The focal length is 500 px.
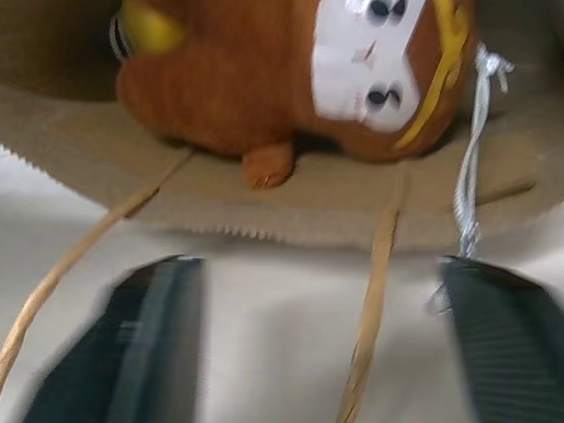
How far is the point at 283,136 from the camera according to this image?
0.536 feet

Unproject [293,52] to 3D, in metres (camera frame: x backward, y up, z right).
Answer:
(-0.146, 0.046, 0.003)

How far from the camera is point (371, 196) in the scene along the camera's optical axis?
15.8 centimetres

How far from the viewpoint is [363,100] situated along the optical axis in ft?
0.484

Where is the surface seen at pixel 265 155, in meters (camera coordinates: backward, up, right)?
(-0.164, 0.018, -0.005)

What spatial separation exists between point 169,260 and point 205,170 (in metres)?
0.088

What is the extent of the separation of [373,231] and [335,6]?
6.5 cm

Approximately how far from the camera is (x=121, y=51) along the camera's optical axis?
172 millimetres

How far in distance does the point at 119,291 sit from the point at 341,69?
9.7cm

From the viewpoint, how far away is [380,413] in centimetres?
11.7

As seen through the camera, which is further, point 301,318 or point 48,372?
point 301,318

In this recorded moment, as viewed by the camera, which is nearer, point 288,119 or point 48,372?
point 48,372

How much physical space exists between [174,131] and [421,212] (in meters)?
0.082

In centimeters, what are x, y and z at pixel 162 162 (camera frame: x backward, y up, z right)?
(-17.1, 1.7, -4.1)

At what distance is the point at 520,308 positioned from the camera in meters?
0.074

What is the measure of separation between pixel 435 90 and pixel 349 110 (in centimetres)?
2.5

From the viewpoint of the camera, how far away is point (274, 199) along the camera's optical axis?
0.536 ft

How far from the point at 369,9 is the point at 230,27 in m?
0.041

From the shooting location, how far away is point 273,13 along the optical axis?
0.145m

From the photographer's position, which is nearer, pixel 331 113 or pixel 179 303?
pixel 179 303

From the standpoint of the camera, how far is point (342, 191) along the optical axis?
0.162 metres
